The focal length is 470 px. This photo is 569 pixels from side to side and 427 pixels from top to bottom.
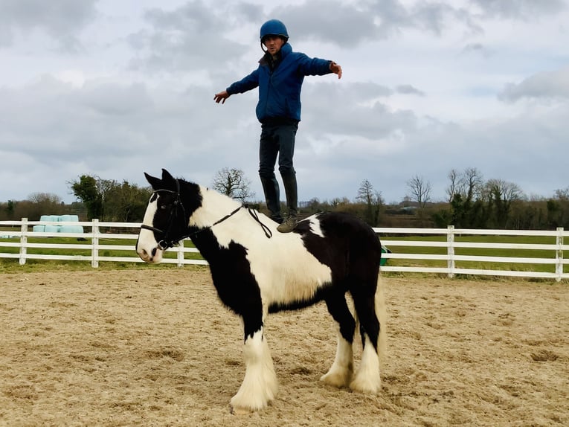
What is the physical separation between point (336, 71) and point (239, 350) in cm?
342

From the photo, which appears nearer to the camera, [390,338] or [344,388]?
[344,388]

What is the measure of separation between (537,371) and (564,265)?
821 inches

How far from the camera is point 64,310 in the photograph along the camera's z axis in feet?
25.4

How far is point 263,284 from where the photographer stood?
373 centimetres

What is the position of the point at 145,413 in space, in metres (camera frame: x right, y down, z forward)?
(-1.07, 1.54, 3.65)

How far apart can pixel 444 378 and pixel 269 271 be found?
2213 millimetres

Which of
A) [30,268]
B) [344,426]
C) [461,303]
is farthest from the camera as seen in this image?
[30,268]

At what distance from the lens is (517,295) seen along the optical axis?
9.76 metres

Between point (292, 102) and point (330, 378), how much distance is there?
2.57 meters

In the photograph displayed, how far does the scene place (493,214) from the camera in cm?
3220

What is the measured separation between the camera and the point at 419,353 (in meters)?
5.55

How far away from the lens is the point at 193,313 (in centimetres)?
767

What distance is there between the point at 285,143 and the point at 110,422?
8.71ft

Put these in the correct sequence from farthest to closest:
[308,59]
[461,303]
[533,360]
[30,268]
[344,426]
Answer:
[30,268] → [461,303] → [533,360] → [308,59] → [344,426]

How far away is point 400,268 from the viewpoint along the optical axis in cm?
1266

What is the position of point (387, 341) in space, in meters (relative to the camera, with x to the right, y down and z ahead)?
(1.33, 1.65, 6.09)

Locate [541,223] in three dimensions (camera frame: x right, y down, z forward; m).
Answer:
(17.82, 0.70, 32.89)

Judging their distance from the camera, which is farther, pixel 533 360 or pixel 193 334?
pixel 193 334

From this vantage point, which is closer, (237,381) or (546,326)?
(237,381)

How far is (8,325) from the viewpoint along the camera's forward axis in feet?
22.1

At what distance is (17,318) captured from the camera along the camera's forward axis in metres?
7.19

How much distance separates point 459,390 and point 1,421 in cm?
374
